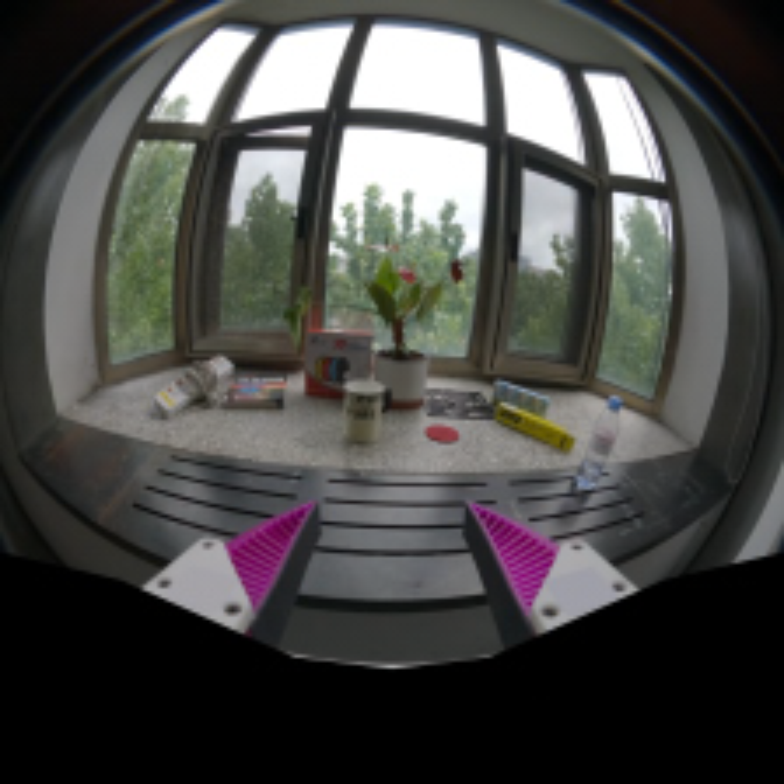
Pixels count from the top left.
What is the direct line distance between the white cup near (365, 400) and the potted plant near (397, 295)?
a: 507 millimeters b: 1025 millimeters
a
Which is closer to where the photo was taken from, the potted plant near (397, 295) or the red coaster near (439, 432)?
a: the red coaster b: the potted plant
a
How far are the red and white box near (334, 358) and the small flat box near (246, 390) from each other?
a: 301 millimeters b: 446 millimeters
a
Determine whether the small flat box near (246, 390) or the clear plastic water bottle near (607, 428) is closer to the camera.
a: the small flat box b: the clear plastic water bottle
b
